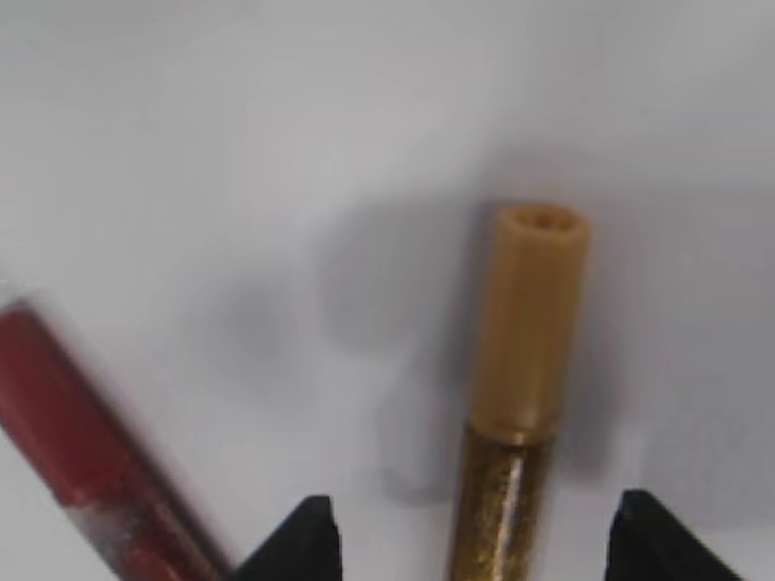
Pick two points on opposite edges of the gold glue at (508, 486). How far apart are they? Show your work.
Real size ≈ 1.3 cm
Edges: (460, 479), (544, 492)
Apparent size = √((544 - 460)² + (492 - 479)²) = 85 px
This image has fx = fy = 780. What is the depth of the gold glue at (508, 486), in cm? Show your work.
Depth = focal length × real size / apparent size = 780 × 1.3 / 85 = 11.9 cm
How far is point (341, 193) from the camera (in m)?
0.114
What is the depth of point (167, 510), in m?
0.140
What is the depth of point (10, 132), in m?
0.118
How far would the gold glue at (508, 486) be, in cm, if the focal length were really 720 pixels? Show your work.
Depth = focal length × real size / apparent size = 720 × 1.3 / 85 = 11.0 cm
